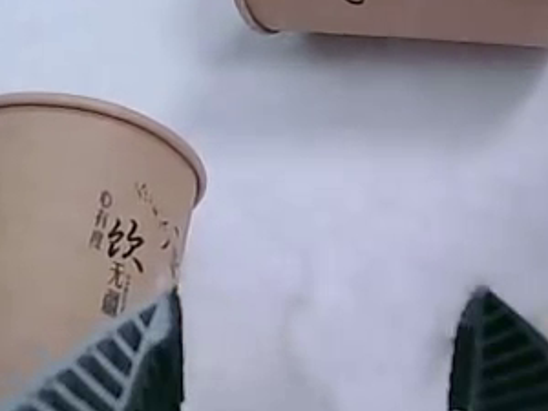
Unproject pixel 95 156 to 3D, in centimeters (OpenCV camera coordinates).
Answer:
(-3.8, -1.1, 17.6)

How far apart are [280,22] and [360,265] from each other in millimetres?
79

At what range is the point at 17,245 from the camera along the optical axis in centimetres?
16.8

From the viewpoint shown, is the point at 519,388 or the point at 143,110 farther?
the point at 143,110

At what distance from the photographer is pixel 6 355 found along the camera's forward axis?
163mm

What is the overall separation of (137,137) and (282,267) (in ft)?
0.22

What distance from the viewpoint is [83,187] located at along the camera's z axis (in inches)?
6.83

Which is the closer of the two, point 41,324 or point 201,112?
point 41,324

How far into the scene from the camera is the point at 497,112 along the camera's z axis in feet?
0.76

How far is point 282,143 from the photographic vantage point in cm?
25.3

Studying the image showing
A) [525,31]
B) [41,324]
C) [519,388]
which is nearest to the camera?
[519,388]

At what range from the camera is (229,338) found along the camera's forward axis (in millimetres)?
223

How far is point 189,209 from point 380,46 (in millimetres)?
96

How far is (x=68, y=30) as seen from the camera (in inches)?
13.40

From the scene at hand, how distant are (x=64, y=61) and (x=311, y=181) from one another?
0.457 feet

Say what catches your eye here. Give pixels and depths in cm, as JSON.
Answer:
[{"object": "upright cup", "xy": [35, 265], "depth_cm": 16.7}]

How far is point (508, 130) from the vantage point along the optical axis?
0.750 feet

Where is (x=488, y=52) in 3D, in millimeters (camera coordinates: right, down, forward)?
(64, -46, 247)
